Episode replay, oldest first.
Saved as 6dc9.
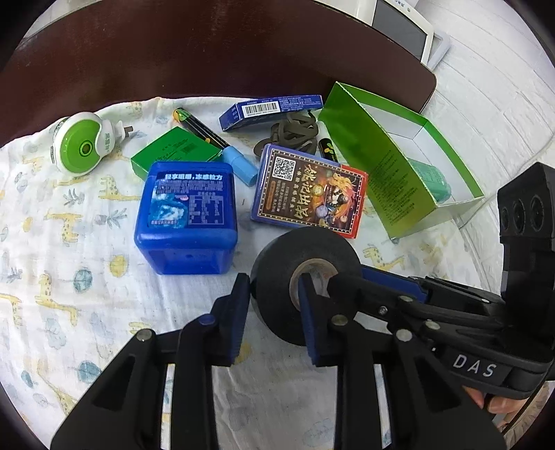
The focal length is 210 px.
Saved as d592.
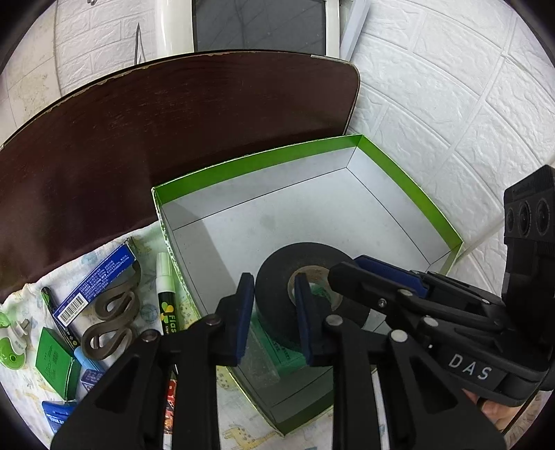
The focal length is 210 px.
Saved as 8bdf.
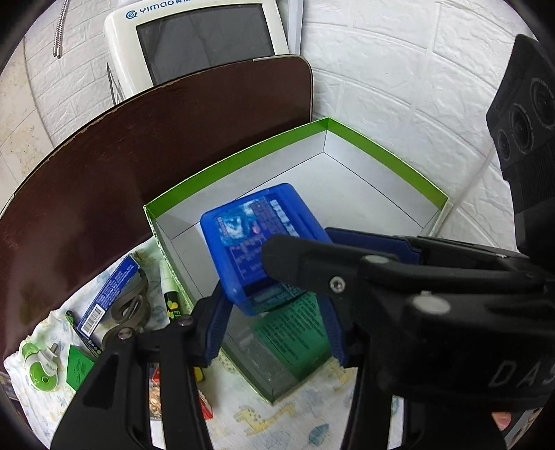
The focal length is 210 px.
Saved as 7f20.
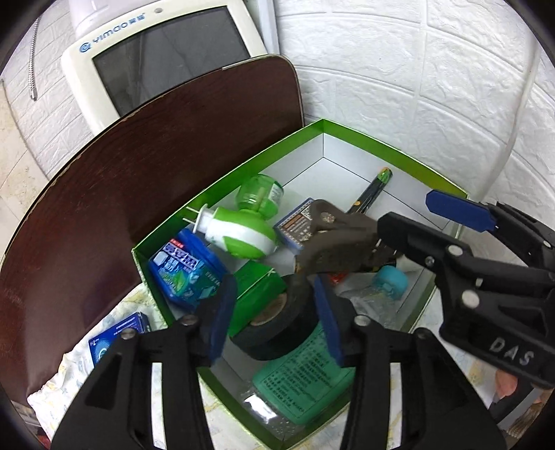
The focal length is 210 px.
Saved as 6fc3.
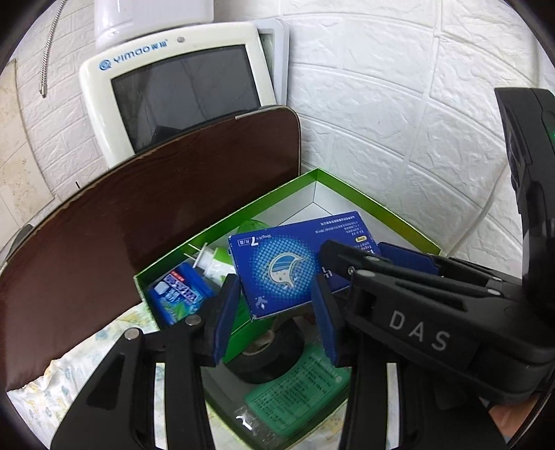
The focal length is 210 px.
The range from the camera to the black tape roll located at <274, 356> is 14.0 cm.
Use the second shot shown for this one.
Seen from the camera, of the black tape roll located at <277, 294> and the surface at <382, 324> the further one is the surface at <382, 324>.
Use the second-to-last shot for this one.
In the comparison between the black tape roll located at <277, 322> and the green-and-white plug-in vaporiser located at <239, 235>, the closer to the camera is the black tape roll.
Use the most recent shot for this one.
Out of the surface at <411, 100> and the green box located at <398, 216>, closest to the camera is the surface at <411, 100>.
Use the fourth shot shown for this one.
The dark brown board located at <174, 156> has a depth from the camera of 16.5 cm.
